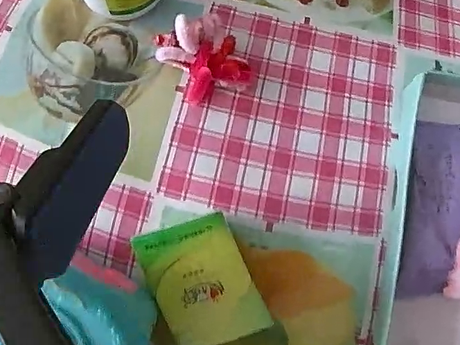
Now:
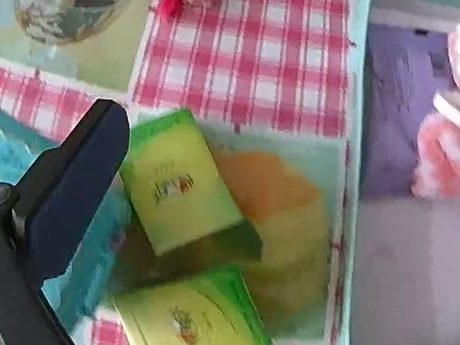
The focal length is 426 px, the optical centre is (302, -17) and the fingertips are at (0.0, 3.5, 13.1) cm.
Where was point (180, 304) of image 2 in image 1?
out of view
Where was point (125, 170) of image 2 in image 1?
[151, 268]
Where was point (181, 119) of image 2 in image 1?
[212, 224]
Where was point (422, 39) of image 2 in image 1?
out of view
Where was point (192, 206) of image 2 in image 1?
[222, 312]
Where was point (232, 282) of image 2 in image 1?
out of view
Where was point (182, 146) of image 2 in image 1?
[213, 253]
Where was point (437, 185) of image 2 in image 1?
out of view
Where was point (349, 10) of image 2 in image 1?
[392, 97]
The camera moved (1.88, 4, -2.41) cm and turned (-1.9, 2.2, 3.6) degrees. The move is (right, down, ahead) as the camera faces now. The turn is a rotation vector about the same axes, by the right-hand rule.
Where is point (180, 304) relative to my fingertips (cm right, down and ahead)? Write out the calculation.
Match in image 1: out of view, so can't triangulate
Depth by eye: about 14.4 cm
Right of the camera: about -5.4 cm
Down from the camera: about 14.2 cm
From the fingertips = (right, down, depth) - fingertips = (-5.4, 14.2, 14.4) - (0.0, 3.5, 13.1) = (-5.4, 10.7, 1.3) cm
Would the fingertips close on that exact spot? no
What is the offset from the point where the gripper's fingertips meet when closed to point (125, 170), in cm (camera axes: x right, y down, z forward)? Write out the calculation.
Match in image 1: (151, 268)
Lens distortion: too large to triangulate
Depth by eye: about 17.4 cm
Right of the camera: about -8.3 cm
Down from the camera: about 8.8 cm
From the fingertips = (right, down, depth) - fingertips = (-8.3, 8.8, 17.4) - (0.0, 3.5, 13.1) = (-8.3, 5.3, 4.3) cm
Would the fingertips close on that exact spot? no
